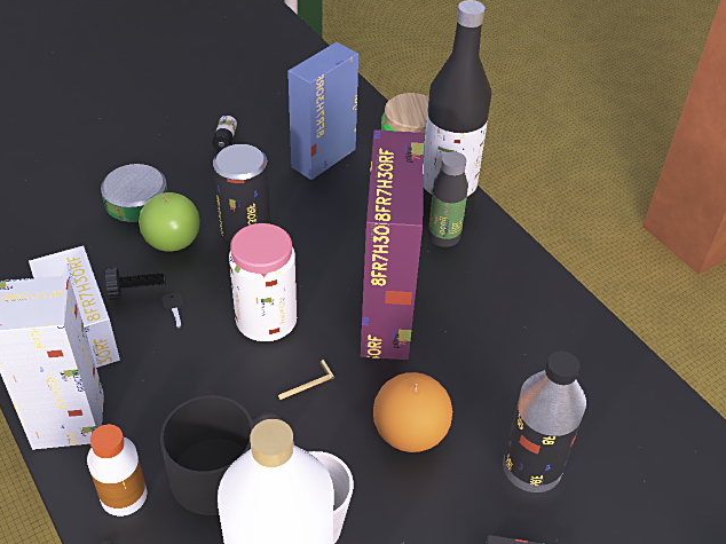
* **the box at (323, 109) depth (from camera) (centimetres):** 124
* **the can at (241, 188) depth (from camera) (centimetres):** 114
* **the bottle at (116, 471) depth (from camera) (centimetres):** 89
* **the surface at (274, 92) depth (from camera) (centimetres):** 144
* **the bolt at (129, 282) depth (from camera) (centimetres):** 114
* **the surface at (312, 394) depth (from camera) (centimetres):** 106
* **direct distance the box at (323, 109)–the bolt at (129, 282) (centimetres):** 34
